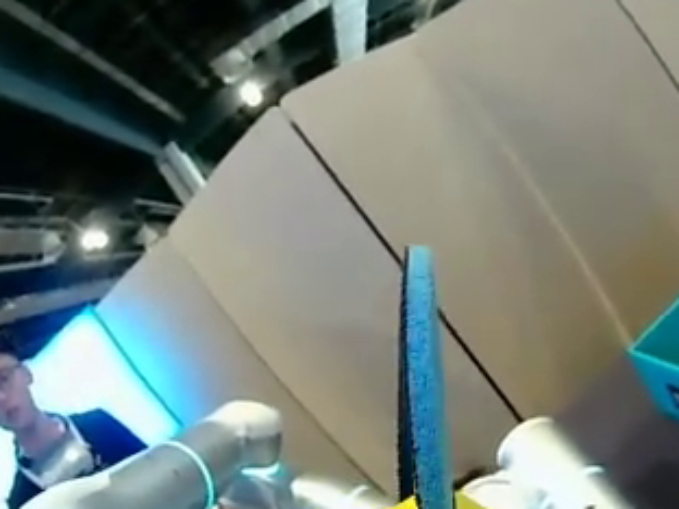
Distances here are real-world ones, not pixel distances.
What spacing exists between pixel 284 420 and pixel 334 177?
1095 millimetres

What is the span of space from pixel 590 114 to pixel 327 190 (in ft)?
3.596

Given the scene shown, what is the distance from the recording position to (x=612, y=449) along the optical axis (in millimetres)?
623

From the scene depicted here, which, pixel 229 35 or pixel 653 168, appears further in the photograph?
pixel 229 35

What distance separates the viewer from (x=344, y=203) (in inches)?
63.60

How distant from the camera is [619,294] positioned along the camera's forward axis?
68.17 inches

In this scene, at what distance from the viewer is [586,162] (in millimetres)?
1660

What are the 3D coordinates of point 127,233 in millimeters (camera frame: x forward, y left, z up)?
(6383, 3205, 409)

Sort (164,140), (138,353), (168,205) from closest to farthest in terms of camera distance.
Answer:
1. (138,353)
2. (164,140)
3. (168,205)

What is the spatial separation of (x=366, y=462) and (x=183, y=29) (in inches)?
216.49

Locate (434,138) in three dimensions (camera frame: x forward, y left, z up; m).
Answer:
(1.706, -0.346, 0.455)

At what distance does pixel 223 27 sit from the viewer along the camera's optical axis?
5.511 meters

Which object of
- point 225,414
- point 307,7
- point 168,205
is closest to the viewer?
point 225,414

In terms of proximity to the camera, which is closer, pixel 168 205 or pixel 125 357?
pixel 125 357

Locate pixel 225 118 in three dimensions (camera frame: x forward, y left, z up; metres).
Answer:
(6.448, 1.735, 2.014)

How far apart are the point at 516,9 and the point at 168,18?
4701mm

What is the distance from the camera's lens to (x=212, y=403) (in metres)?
1.940

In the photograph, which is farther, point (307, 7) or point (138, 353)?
point (307, 7)

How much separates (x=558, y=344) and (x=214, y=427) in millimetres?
1552

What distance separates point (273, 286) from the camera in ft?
6.004

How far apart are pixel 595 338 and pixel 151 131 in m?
5.953

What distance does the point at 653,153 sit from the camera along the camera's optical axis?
1.554m

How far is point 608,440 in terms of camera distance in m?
0.650
